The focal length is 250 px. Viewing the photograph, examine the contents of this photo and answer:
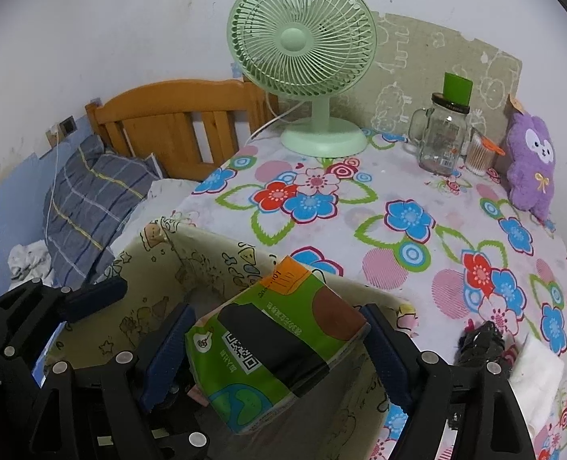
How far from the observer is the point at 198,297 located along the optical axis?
0.222 metres

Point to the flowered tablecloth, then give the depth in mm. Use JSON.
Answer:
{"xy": [418, 215], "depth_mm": 306}

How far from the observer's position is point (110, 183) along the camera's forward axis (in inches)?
27.41

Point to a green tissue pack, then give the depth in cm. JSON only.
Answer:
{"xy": [274, 344], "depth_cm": 9.1}

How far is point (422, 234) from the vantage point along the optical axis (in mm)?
284

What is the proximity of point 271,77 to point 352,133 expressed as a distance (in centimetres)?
20.4

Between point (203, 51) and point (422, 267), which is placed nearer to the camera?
point (422, 267)

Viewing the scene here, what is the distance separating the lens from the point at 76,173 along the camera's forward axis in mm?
726

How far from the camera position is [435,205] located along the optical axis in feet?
1.058

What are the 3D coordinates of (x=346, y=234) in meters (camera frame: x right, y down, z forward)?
(0.076, 0.005, 0.291)

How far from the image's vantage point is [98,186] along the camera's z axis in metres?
0.692

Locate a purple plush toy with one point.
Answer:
(531, 163)

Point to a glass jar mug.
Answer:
(442, 131)

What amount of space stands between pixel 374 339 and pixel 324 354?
0.022 meters

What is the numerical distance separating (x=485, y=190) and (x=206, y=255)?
0.488 metres

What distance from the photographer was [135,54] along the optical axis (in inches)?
22.13

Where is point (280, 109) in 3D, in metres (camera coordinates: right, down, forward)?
(-0.005, -0.309, 0.580)

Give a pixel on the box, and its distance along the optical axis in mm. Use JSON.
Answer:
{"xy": [158, 272], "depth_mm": 186}

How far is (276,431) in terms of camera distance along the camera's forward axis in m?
0.138

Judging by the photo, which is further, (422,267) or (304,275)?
(422,267)

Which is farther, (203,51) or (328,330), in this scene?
(203,51)

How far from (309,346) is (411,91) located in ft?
1.785

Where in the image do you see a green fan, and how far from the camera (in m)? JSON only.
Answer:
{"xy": [310, 67], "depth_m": 0.286}
